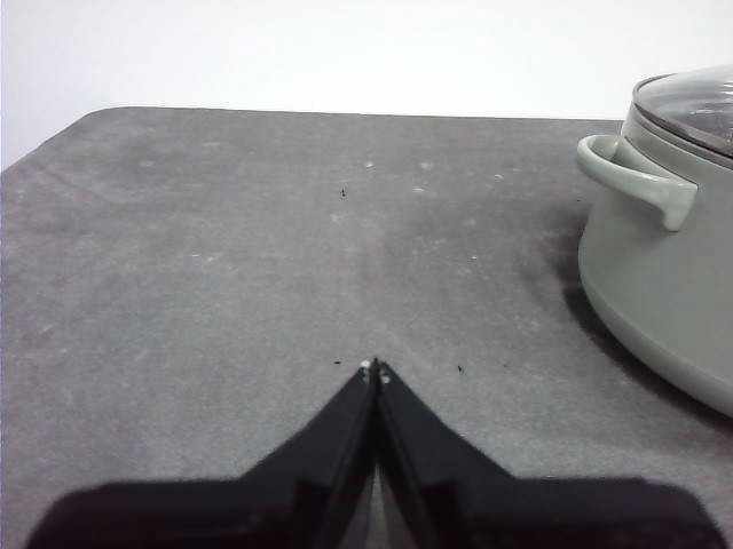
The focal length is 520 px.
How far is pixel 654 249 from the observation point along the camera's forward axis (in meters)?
0.271

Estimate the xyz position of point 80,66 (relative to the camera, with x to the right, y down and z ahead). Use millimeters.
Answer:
(-390, -277, 692)

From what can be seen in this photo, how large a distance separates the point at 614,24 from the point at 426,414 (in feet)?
2.457

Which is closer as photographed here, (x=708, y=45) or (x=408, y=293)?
(x=408, y=293)

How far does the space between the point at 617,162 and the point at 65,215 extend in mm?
435

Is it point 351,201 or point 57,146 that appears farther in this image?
point 57,146

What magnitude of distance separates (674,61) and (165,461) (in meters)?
0.788

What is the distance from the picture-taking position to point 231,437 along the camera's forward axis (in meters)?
0.263

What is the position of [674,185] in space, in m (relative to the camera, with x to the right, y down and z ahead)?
(0.142, -0.042, 0.248)

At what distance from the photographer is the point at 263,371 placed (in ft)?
0.991

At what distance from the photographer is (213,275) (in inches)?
15.13

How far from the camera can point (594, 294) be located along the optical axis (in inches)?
12.73

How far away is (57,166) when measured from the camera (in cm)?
54.3

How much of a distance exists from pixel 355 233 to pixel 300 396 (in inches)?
7.48

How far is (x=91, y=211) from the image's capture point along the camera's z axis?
1.512 feet

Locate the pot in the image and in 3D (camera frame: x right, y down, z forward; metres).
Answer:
(663, 263), at (0.147, -0.006, 0.267)

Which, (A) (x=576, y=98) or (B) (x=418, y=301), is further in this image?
(A) (x=576, y=98)

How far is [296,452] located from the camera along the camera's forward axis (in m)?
0.087
